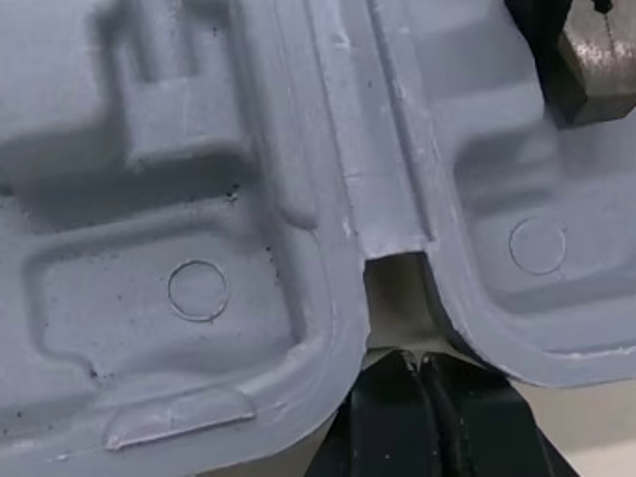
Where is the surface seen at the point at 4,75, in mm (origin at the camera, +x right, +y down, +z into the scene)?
(-36, -18, 89)

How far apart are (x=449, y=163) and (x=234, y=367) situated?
3.6 cm

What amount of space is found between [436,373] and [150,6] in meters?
0.058

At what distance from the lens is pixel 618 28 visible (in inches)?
3.68

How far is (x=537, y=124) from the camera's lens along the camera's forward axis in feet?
0.305

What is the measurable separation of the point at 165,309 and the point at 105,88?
28mm

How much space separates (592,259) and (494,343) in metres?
0.028

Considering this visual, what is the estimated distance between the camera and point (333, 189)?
0.085 m

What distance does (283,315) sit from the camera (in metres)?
0.093

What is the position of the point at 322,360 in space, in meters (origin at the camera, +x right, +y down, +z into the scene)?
(0.001, 0.014, 0.081)

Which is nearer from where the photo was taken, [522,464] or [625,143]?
[522,464]

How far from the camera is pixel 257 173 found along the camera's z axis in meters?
0.095

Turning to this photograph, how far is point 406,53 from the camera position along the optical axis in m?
0.091

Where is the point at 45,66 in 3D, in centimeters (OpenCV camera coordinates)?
(-3.3, -2.0, 9.3)

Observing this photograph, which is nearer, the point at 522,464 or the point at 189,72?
the point at 522,464

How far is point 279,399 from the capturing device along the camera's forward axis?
0.264 feet

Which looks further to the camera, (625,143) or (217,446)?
(625,143)

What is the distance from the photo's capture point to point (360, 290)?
83mm

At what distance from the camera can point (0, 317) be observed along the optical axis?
0.097 metres
